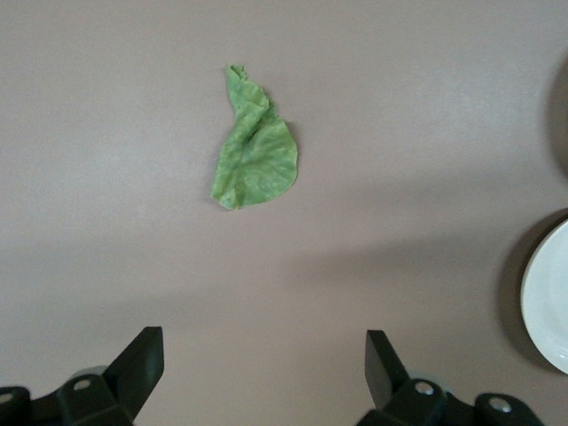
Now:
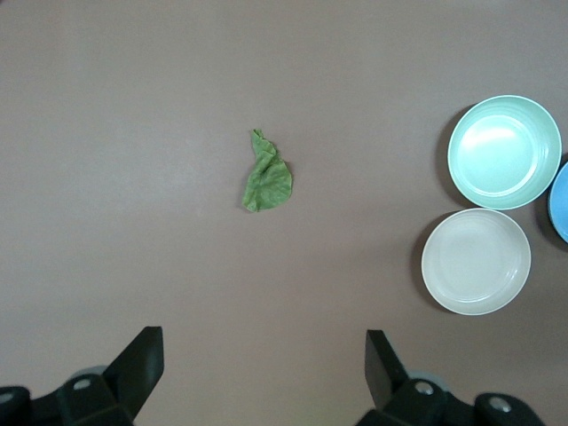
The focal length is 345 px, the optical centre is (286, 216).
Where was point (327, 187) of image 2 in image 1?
[358, 166]
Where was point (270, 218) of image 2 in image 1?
[261, 220]
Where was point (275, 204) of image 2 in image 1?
[270, 196]
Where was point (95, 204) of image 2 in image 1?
out of view
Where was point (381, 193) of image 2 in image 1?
[449, 176]
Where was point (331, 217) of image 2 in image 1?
[364, 218]
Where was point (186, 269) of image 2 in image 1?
[125, 303]
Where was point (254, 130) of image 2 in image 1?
[231, 68]
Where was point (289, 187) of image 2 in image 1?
[294, 166]
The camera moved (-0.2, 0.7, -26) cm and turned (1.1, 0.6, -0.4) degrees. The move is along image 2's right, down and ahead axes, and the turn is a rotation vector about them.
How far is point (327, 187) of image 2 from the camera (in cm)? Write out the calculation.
Match in image 1: (358, 166)
Lens distortion: small
Without the rotation = (358, 166) rotated by (-1.1, -0.6, 0.4) degrees = (354, 173)
Disparity in x = 354 - 327 = 27 px
Pixels from centre = 354 - 286 = 68 px
Depth = (focal length · move right - pixels from centre · move ahead) / disparity = (345 · (-0.2) - 68 · (-26)) / 27 = (-69 - (-1768)) / 27 = 1699 / 27 = 62.9 cm
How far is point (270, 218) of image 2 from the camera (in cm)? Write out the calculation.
Match in image 1: (261, 220)
Lens distortion: small
Without the rotation = (261, 220) rotated by (-1.1, -0.6, 0.4) degrees = (257, 226)
Disparity in x = 257 - 270 = -13 px
Pixels from centre = 257 - 286 = -29 px
Depth = (focal length · move right - pixels from centre · move ahead) / disparity = (345 · (-0.2) - (-29) · (-26)) / (-13) = (-69 - 754) / (-13) = -823 / (-13) = 63.3 cm
